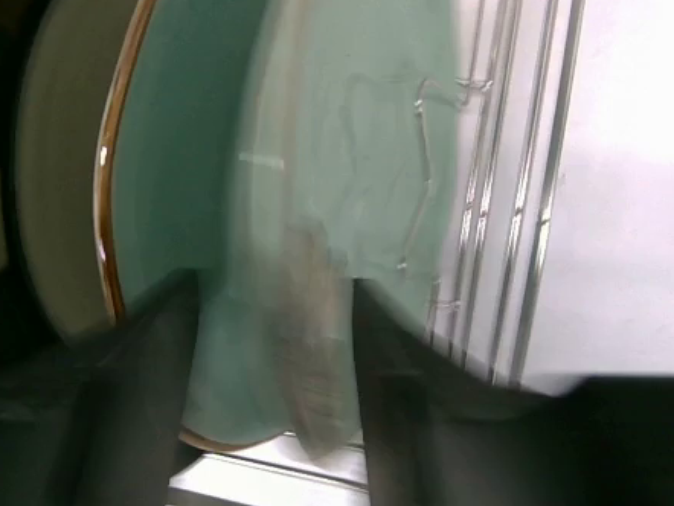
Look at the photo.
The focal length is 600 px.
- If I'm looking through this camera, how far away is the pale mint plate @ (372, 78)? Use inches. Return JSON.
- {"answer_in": 7.9}
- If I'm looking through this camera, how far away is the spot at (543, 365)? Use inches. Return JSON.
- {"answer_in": 12.6}
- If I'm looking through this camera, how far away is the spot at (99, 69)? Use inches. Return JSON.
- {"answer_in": 6.2}
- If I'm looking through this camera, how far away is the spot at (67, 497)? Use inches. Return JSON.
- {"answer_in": 2.8}
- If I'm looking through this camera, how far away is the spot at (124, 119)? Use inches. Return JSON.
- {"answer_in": 5.2}
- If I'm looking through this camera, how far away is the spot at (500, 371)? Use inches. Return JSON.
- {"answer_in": 12.7}
